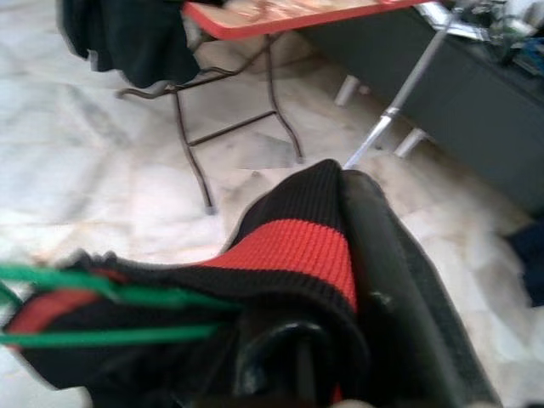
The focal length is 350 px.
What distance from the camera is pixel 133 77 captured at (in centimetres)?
61.2

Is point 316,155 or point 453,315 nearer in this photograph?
point 453,315

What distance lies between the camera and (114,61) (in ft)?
2.061

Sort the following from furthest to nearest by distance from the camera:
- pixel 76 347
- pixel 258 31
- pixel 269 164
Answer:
1. pixel 269 164
2. pixel 258 31
3. pixel 76 347

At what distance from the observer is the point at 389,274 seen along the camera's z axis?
0.258 ft

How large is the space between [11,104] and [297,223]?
1.401 meters

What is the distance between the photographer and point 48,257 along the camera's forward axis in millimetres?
908

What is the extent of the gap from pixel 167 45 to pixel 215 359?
57.4cm

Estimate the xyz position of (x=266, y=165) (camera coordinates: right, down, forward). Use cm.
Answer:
(-2.4, -13.5, 131.5)

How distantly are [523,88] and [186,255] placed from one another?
118.7 centimetres

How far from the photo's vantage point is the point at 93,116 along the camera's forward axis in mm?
1194

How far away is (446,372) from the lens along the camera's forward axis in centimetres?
6.4

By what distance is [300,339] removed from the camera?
7.1 centimetres

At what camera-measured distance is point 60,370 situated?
5.53 inches

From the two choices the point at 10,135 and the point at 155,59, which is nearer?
the point at 155,59

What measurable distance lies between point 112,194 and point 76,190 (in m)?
0.102

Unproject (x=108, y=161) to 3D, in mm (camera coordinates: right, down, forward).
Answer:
(-535, -129, 1112)

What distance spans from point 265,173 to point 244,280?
1.213 m

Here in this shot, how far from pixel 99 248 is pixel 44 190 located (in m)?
0.248

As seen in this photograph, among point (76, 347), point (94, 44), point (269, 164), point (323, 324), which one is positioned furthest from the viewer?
point (269, 164)

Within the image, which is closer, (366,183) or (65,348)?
(366,183)

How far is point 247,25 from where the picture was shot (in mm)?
506

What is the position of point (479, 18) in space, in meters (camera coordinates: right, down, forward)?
(0.734, -0.647, 1.212)
